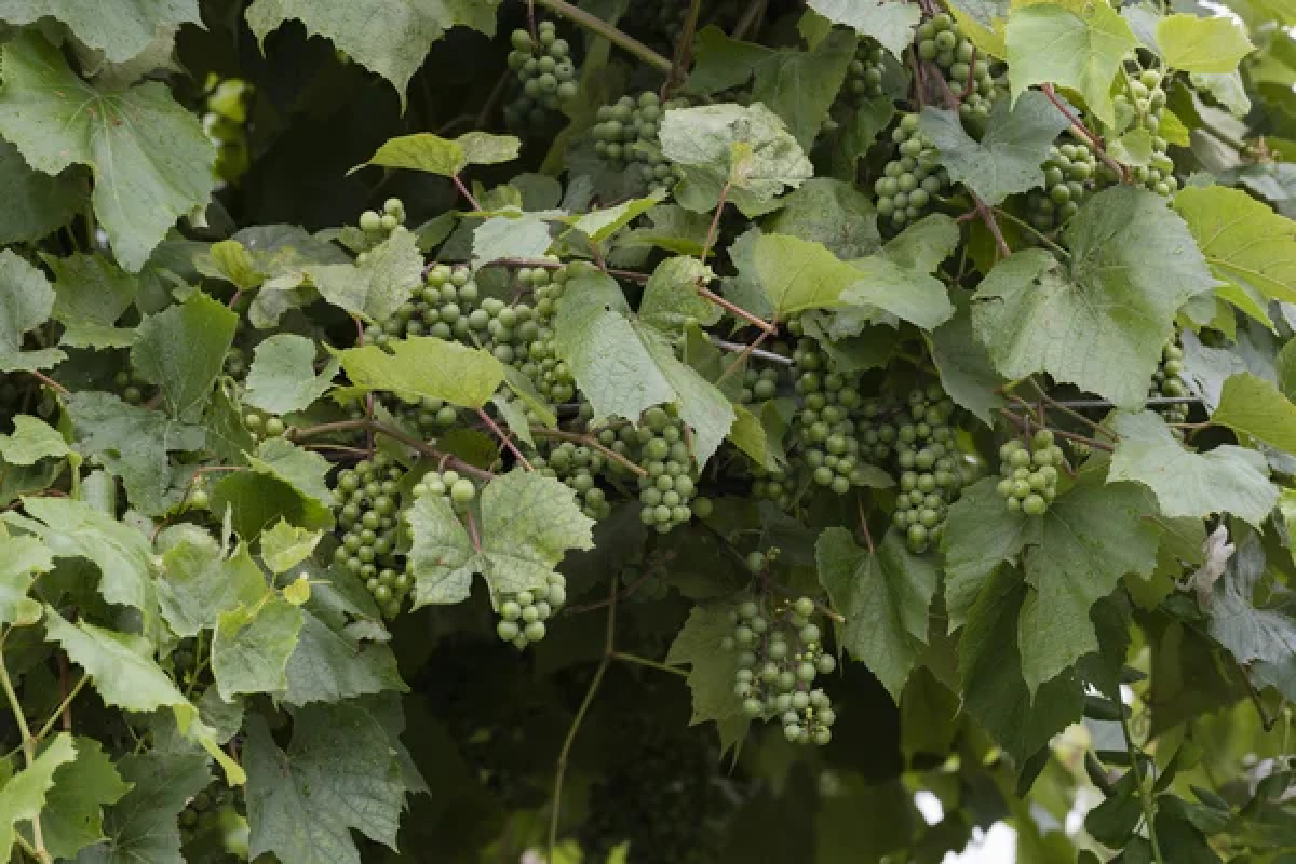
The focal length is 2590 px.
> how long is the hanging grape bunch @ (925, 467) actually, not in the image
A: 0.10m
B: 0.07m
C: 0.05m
A
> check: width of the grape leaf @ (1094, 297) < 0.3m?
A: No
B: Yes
B
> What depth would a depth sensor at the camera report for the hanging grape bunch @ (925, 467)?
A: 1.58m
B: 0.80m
A
